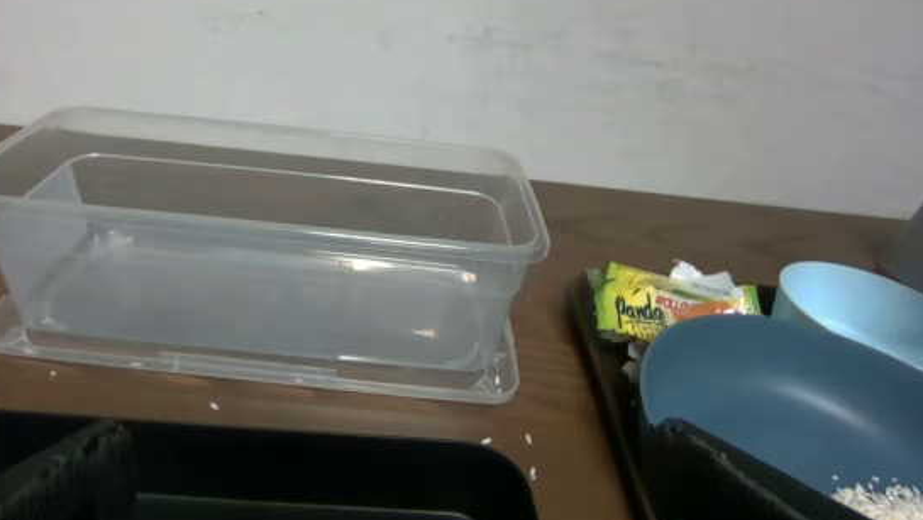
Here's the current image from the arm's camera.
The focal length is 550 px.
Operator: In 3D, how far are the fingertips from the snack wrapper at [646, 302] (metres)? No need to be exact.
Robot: The separation between the fingertips and the snack wrapper at [646, 302] measures 0.30 m.
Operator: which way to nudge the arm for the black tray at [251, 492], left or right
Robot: The lateral correction needed for the black tray at [251, 492] is to the left.
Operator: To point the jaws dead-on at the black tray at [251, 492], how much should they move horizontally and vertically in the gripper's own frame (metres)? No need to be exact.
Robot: To line the gripper up with the black tray at [251, 492] in its own frame, it should move 0.06 m left and 0.14 m down.
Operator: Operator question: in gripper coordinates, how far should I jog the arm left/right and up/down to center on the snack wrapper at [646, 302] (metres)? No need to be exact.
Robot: The alignment correction needed for the snack wrapper at [646, 302] in the gripper's frame is 0.17 m right and 0.11 m down.
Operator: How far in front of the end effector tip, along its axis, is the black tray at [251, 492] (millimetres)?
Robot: Moving straight along its axis, the tool tip reaches the level of the black tray at [251, 492] after 110 mm.
